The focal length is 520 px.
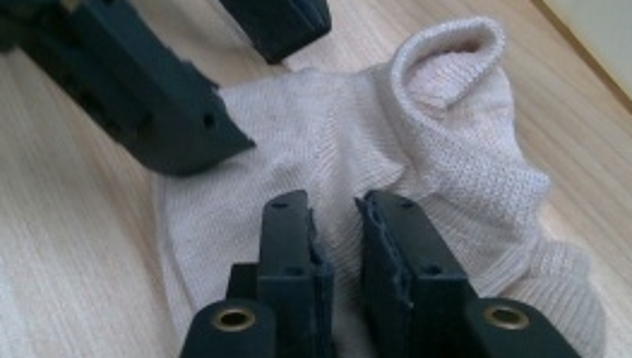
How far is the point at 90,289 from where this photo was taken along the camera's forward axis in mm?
111

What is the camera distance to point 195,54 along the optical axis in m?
0.146

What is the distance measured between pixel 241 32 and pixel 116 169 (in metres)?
0.054

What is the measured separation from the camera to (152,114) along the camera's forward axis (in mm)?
96

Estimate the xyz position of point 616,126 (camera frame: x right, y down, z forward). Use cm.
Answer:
(8.2, -1.4, 14.7)

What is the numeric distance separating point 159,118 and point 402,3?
99 millimetres

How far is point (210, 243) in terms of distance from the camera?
96 millimetres

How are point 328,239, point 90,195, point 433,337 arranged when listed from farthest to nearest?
point 90,195 > point 328,239 > point 433,337

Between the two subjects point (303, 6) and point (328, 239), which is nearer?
point (328, 239)

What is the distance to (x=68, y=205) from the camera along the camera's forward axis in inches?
4.73

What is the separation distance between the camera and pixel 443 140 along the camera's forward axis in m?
0.093

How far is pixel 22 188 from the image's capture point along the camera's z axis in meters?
0.121

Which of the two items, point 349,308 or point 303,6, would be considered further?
point 303,6

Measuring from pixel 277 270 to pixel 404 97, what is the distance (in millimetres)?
43

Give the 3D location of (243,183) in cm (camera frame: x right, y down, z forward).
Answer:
(-1.4, 0.1, 9.9)

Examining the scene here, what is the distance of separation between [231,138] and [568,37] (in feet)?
0.393

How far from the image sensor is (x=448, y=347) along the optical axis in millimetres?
71

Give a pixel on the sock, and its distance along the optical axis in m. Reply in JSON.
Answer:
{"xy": [361, 138], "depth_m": 0.100}
